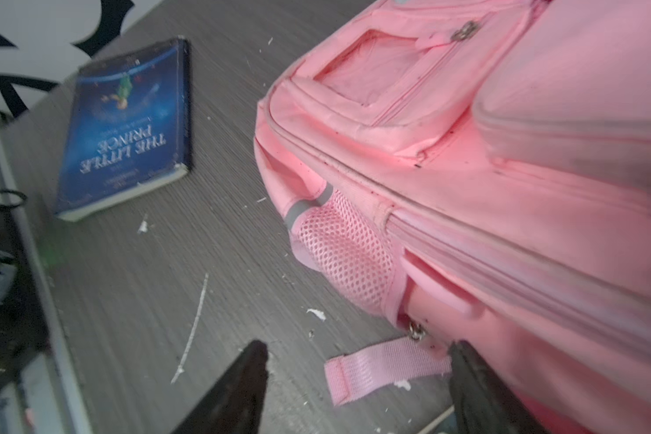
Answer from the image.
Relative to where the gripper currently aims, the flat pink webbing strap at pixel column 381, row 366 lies 0.016 meters to the right and 0.109 meters down.
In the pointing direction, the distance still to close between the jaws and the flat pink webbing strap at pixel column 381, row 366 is 0.068 meters.
